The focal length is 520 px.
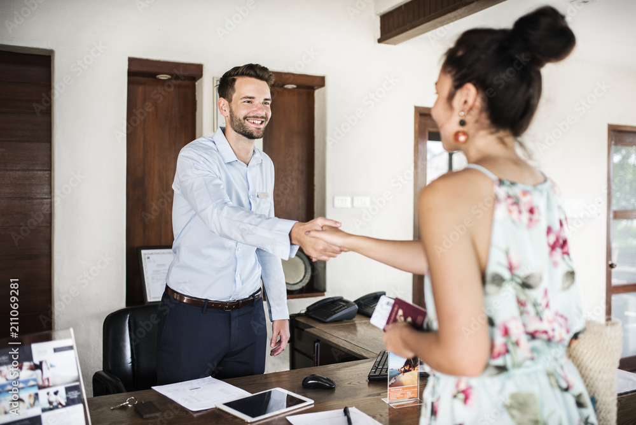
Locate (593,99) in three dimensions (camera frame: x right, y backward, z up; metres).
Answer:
(2.71, -5.14, 1.11)

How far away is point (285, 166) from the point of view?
4008 millimetres

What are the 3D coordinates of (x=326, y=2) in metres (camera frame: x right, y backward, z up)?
(0.06, -3.87, 1.56)

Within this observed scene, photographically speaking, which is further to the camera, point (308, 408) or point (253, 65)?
point (253, 65)

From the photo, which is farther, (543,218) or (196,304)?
(196,304)

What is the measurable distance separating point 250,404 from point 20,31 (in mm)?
2723

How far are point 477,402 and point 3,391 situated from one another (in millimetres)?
926

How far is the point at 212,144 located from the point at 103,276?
1.63 m

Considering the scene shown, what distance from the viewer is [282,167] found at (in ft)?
13.1

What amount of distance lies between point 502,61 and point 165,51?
2924 mm

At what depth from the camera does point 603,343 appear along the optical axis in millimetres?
1046

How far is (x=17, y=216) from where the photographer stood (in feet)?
10.8

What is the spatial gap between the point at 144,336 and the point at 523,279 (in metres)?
1.79

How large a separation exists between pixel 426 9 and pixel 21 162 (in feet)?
9.27

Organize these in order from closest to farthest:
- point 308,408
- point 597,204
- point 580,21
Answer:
point 308,408, point 580,21, point 597,204

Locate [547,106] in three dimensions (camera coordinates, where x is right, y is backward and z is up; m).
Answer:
(0.48, -1.10, 0.22)

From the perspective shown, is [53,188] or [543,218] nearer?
[543,218]

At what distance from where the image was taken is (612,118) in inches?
206

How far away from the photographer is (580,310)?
38.5 inches

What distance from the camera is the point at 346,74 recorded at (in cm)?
398

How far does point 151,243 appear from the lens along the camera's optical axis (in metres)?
3.60

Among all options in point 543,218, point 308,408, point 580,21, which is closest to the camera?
point 543,218

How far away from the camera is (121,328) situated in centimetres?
220
